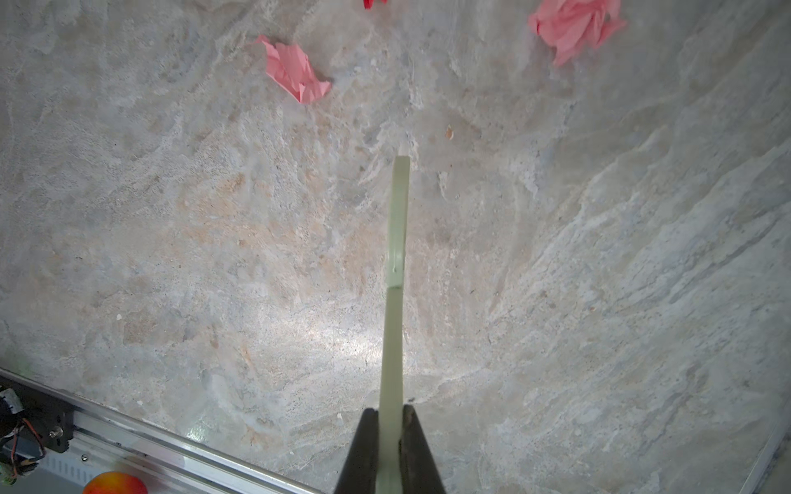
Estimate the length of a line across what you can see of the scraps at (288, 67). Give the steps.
Actual size ≈ 3.9 cm
Opposite edges: (274, 80), (305, 53)
Size in pixels = sqrt((305 - 274)^2 + (80 - 53)^2) = 41 px
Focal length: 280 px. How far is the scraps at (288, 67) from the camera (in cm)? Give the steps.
Depth = focal length * actual size / size in pixels = 280 * 3.9 / 41 = 26.6 cm
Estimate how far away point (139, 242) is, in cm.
33.2
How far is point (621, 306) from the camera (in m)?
0.252
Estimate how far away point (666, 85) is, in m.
0.223
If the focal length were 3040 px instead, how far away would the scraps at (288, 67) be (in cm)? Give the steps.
Depth = focal length * actual size / size in pixels = 3040 * 3.9 / 41 = 289.2 cm
